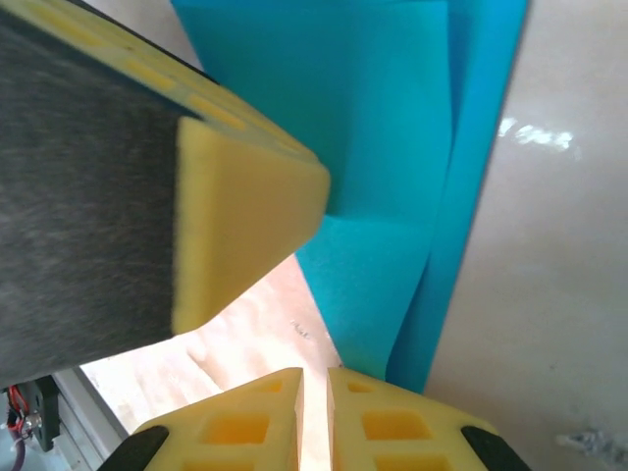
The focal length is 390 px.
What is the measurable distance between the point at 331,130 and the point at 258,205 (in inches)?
1.28

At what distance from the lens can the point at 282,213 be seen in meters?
0.068

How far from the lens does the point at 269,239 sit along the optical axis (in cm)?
6.8

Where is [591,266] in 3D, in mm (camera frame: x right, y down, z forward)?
(43, 4, 60)

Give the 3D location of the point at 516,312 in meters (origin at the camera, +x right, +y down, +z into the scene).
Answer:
(0.036, 0.013, 0.068)

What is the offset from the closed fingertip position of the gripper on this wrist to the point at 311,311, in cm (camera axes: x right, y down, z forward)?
(-0.1, -1.7, 0.6)

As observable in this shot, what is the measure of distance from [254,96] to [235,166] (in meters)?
0.052

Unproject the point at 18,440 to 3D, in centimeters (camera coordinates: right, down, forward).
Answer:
(-27.5, 18.6, 35.4)

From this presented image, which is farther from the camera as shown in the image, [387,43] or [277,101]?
[277,101]

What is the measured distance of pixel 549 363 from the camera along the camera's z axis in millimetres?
66

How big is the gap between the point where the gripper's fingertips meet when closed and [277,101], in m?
0.069

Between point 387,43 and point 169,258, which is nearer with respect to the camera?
point 169,258

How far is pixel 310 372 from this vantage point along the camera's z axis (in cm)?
10.4

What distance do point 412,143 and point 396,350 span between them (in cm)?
4.4

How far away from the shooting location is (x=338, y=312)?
0.093 m

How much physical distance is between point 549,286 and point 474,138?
0.028 meters

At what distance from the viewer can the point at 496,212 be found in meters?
0.067

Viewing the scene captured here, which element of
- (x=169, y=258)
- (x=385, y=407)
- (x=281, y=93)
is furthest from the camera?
(x=281, y=93)

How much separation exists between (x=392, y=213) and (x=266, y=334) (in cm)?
5.6

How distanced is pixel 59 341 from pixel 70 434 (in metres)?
0.298

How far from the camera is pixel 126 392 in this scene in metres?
0.190

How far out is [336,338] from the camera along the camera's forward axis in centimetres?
9.5

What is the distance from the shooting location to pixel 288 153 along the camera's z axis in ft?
0.219

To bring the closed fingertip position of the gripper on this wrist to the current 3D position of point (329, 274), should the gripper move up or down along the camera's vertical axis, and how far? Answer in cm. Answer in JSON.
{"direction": "up", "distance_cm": 2.7}

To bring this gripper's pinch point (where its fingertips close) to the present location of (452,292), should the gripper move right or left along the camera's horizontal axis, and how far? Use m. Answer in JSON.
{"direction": "right", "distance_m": 0.026}

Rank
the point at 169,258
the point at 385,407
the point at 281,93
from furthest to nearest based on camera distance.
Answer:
the point at 281,93
the point at 385,407
the point at 169,258

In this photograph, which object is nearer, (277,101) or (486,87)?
(486,87)
